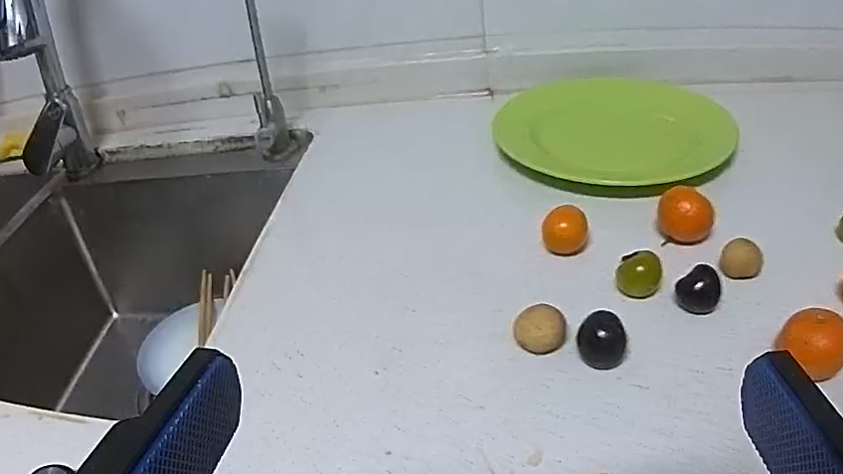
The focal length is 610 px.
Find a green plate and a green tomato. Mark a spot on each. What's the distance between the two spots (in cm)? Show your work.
Green plate: pixel (605, 131), depth ≈ 55.2 cm
Green tomato: pixel (638, 275), depth ≈ 35.1 cm
Gap in the image plane ≈ 10.2 cm
Depth gap = 55.2 - 35.1 = 20.1 cm
Total distance = sqrt(gap in the image plane^2 + depth gap^2) = sqrt(10.2^2 + 20.1^2) = 22.5 cm
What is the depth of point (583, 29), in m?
0.648
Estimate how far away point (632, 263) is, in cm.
35.4
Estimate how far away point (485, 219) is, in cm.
44.8
